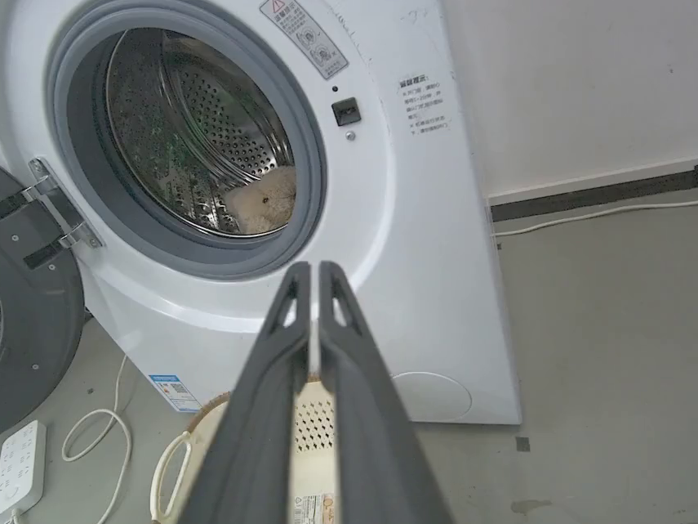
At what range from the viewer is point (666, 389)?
0.565 metres

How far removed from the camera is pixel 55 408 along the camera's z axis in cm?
95.6

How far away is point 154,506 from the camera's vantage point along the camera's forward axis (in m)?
0.460

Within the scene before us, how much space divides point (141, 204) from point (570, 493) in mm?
670

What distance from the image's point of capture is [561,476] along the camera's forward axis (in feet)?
1.712

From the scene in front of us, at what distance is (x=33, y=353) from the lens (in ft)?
1.663

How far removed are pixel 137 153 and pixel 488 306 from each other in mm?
523

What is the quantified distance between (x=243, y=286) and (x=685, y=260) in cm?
73.7

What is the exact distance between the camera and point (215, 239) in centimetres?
58.3

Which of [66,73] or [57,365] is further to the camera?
[57,365]

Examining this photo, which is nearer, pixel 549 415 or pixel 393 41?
pixel 393 41

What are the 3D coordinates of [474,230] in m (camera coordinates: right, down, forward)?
(0.116, -0.029, 0.385)

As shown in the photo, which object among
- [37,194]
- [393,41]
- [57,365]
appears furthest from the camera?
[57,365]

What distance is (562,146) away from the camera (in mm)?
858

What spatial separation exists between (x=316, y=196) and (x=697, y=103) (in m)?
0.776

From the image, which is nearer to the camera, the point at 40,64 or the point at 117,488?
the point at 40,64

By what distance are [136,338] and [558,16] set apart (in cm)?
91.8

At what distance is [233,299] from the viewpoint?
0.545 meters

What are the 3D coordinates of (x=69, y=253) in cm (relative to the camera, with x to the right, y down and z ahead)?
(-38.3, -1.2, 50.9)

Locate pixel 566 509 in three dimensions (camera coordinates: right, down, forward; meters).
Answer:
(0.252, 0.288, 0.490)

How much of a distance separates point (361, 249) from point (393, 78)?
185mm

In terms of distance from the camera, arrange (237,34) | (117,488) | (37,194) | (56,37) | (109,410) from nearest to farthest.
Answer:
(237,34)
(56,37)
(37,194)
(117,488)
(109,410)

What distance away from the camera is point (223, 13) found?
32.9 centimetres
